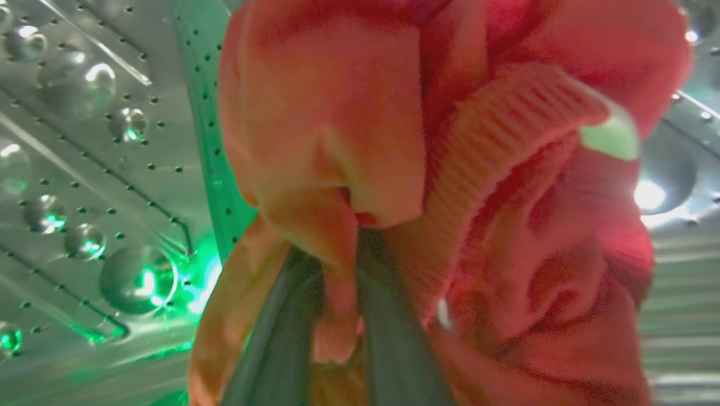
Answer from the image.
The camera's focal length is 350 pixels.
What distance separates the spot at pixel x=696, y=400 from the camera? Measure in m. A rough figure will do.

Its depth is about 0.24 m.

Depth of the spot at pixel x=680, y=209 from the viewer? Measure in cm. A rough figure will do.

Maybe 24 cm.

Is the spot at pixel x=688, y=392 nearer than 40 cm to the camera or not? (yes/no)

Yes.

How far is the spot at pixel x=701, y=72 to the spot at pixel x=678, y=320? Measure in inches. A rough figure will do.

approx 7 in

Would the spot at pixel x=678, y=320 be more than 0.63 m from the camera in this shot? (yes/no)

No.

